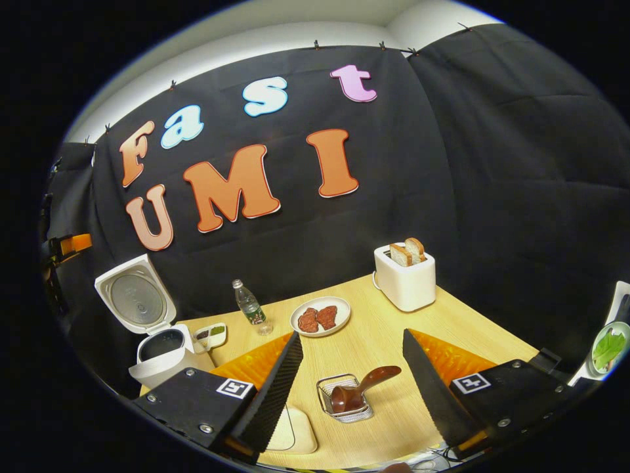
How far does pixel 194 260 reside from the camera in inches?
31.35

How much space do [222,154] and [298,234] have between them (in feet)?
1.586

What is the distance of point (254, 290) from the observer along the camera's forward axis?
853mm

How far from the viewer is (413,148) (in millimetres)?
759

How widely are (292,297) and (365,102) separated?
100.9 cm

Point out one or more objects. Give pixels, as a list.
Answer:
- wire chopstick holder (355,417)

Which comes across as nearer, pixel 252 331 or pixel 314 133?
pixel 252 331

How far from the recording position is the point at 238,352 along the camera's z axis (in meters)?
0.515

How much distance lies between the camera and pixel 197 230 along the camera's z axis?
76.8 centimetres

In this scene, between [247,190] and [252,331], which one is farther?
[247,190]

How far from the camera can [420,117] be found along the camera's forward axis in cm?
72.2

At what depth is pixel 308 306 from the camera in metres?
0.678

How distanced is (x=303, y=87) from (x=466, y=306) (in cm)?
106.4

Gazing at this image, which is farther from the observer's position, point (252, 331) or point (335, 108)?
point (335, 108)

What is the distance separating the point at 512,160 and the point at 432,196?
424mm

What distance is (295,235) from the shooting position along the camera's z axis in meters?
0.811

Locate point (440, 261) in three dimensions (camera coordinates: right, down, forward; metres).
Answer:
(0.607, 0.140, 0.885)

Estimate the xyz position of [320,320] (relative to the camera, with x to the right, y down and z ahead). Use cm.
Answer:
(0.9, 28.1, 57.8)
